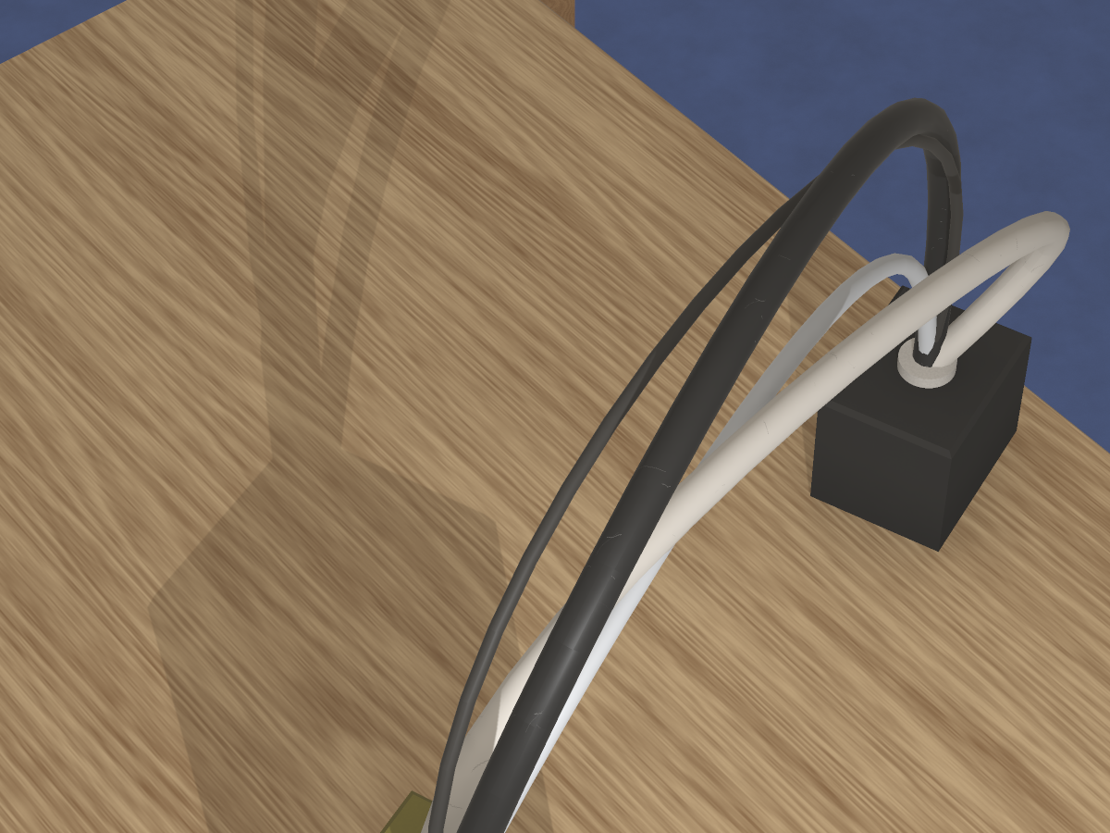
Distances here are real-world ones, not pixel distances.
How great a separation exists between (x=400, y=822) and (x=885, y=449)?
29.4 centimetres

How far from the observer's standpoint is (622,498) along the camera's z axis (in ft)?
2.443

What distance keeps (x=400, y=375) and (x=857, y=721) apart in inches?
9.67

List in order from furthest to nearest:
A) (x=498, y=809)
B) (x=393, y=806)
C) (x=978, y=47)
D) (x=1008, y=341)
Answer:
(x=978, y=47), (x=1008, y=341), (x=393, y=806), (x=498, y=809)

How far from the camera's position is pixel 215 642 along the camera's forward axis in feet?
3.524

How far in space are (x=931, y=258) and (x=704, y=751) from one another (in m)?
0.198

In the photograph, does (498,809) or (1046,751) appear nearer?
(498,809)

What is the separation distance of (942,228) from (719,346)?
0.286 m

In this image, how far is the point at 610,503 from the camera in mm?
1117

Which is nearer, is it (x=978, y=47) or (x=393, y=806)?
(x=393, y=806)

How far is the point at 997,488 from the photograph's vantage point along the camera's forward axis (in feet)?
3.673

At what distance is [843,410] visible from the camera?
1071 millimetres

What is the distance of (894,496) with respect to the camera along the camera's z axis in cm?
108.8

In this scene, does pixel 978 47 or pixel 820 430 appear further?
pixel 978 47

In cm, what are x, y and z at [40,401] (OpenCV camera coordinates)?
(-20.9, -0.6, 115.6)

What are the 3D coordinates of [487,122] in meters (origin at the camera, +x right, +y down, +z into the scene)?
(-0.030, -0.130, 1.262)

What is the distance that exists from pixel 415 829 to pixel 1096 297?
4.383 ft

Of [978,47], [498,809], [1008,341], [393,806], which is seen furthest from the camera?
[978,47]

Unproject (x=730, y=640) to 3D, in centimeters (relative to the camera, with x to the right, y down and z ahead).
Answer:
(6.6, 8.4, 107.2)

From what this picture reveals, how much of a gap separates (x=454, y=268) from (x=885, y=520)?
0.223 m

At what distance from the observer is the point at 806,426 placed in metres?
1.142

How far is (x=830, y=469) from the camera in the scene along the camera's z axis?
109.7 cm

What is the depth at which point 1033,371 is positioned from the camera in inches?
80.78
